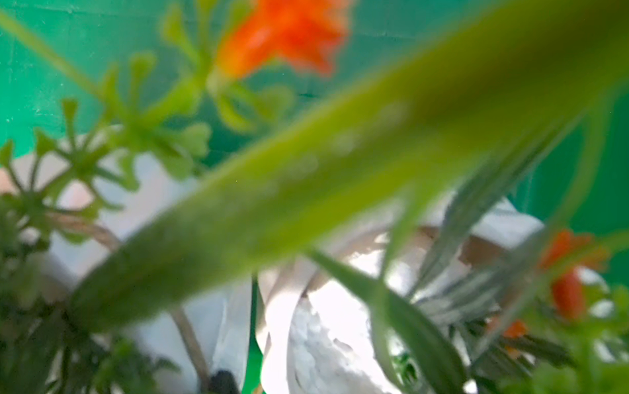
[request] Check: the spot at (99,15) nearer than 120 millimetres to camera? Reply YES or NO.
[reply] NO
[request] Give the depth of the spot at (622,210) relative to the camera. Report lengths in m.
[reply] 0.166 metres, roughly.
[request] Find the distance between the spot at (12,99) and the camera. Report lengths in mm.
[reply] It's roughly 184 millimetres from the lens.
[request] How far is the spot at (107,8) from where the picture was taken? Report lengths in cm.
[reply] Close to 18.1 centimetres.
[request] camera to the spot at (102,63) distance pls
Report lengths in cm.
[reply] 18.5 centimetres from the camera.
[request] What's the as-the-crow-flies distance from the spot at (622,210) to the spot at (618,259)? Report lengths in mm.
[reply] ~14 millimetres
